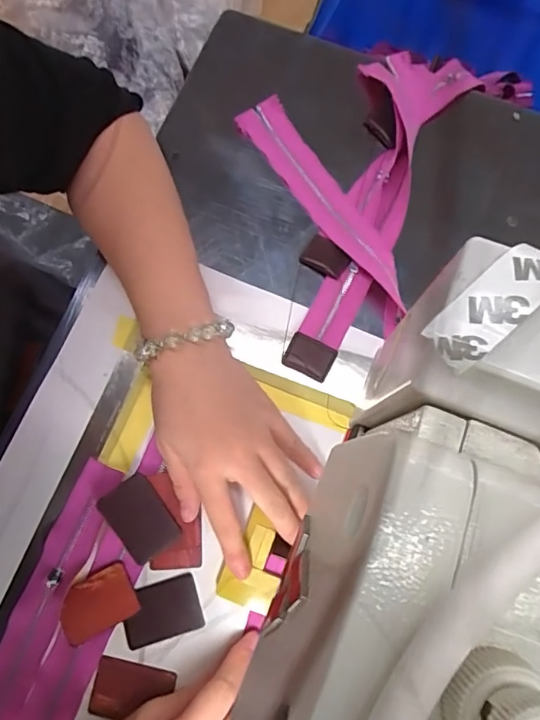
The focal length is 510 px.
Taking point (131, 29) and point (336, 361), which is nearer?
point (336, 361)

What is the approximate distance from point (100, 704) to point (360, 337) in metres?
0.301

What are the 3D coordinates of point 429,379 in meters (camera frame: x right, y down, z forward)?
(0.041, 0.005, 0.132)

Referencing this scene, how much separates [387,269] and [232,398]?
15.4cm

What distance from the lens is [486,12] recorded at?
71.0 cm

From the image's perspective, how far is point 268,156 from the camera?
42.1cm

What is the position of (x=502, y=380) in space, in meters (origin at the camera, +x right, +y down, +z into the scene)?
(0.057, 0.005, 0.126)

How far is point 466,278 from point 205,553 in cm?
28.4

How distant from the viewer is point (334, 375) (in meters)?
0.373

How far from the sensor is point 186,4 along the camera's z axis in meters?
0.600

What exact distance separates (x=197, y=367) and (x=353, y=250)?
0.155m

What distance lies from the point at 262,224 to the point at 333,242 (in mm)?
59

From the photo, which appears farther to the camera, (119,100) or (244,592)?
(119,100)

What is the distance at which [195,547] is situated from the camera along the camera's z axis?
0.348 meters

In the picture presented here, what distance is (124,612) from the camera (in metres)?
0.339

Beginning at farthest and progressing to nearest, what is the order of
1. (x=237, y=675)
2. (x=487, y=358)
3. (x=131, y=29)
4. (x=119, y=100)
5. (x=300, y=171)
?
1. (x=131, y=29)
2. (x=300, y=171)
3. (x=119, y=100)
4. (x=237, y=675)
5. (x=487, y=358)

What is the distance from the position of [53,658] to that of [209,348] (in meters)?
0.231

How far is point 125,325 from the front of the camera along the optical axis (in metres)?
0.379

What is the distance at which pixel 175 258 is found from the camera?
34.1 cm

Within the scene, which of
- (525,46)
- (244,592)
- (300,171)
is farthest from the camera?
(525,46)

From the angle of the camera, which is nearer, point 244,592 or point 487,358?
point 487,358

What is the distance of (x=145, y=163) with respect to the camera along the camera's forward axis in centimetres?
37.3

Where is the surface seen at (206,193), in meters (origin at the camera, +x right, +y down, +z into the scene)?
(-0.052, -0.136, 0.418)
